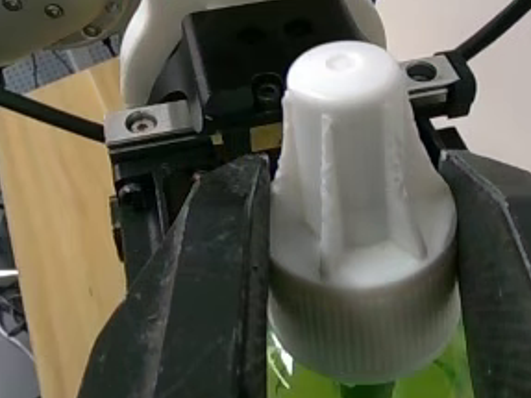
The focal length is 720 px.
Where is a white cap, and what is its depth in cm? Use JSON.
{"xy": [363, 213], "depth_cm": 8.5}
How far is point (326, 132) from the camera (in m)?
0.083
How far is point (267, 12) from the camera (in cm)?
15.0
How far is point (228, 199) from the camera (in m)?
0.083
